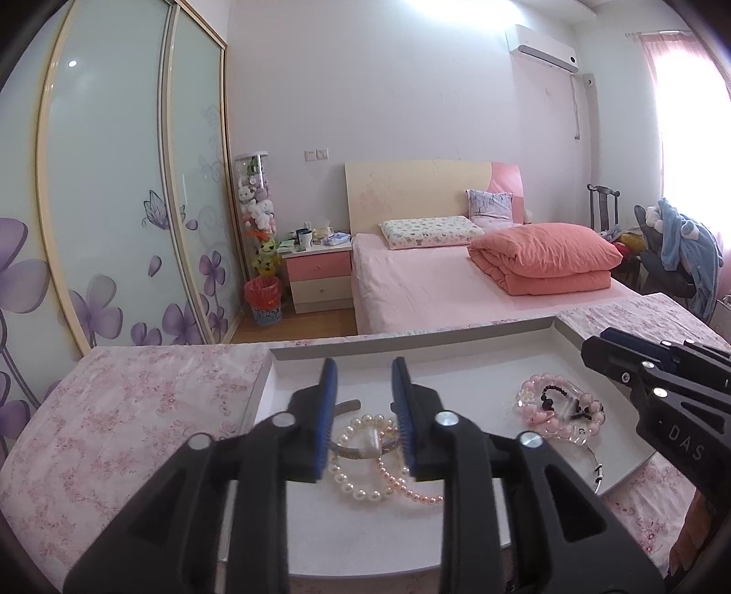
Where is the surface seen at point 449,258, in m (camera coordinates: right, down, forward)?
(0.473, -0.222, 1.504)

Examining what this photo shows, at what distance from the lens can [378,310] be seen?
107.5cm

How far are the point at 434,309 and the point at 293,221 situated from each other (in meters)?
1.451

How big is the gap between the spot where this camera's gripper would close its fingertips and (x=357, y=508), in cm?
10.3

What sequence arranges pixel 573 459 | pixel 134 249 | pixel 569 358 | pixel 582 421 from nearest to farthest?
pixel 573 459 < pixel 582 421 < pixel 569 358 < pixel 134 249

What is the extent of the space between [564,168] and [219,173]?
3.064 m

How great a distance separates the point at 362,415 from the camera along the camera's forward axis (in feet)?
0.737

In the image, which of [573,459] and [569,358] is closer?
[573,459]

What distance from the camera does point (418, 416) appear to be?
0.080 metres

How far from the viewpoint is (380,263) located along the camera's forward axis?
1.498 m

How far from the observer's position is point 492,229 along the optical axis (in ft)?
5.935

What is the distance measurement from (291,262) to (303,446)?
1835mm

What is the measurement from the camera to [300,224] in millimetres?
2072

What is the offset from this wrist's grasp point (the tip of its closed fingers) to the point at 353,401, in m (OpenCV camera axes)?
(-0.009, 0.053, 0.097)

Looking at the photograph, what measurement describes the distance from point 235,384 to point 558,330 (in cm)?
36.9

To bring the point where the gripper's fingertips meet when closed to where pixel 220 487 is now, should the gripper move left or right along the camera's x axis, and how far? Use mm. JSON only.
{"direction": "left", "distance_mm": 39}

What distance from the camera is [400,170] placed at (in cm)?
191.8

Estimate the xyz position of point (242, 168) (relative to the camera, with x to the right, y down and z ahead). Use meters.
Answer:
(-0.865, -0.925, 1.715)

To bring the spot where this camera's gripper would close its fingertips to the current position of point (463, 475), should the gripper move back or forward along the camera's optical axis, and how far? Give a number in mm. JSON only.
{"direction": "back", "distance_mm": 76}

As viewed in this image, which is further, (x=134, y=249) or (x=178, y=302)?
(x=178, y=302)

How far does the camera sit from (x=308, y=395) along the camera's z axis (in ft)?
0.300

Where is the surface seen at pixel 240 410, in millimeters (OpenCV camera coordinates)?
(-117, 106, 232)

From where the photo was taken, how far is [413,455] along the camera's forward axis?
68 mm

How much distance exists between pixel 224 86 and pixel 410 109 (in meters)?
1.486

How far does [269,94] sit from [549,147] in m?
2.494

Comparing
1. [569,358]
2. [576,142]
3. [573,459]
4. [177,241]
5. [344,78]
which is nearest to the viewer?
[573,459]

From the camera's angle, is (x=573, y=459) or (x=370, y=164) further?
(x=370, y=164)
